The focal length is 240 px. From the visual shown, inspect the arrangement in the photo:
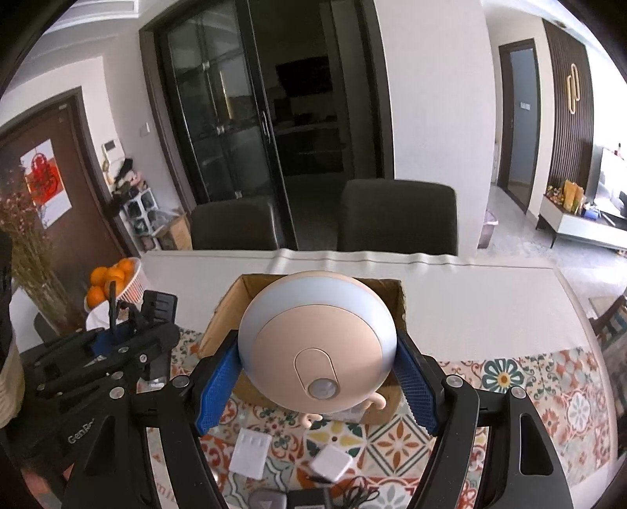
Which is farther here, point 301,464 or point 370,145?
point 370,145

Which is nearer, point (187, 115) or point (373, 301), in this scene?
point (373, 301)

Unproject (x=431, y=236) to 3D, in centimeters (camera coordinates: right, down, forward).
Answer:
(35.0, -10.1, 67.8)

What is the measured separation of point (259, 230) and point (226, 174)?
1170 millimetres

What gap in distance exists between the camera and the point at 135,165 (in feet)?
4.922

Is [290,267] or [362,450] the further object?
[290,267]

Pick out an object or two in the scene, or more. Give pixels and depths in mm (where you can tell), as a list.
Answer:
- white charger cube [331,463]: 232 mm
- patterned runner [549,384]
- white flat pack [250,450]: 263 mm
- round pink-and-blue toy lamp [317,340]: 85 mm

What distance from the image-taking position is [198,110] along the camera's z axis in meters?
1.268

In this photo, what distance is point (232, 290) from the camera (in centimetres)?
33.1

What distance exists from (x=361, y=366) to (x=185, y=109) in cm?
192.7

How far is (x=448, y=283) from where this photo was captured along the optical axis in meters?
0.478

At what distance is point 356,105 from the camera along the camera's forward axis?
1.194 m

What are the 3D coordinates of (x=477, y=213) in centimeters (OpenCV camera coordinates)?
(100.0, -35.0, 123.6)

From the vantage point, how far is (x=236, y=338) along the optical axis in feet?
0.339

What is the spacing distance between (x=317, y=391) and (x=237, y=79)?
5.511 ft

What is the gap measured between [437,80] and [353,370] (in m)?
1.363

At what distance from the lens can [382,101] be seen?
975 mm

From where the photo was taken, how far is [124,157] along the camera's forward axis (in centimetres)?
144.6
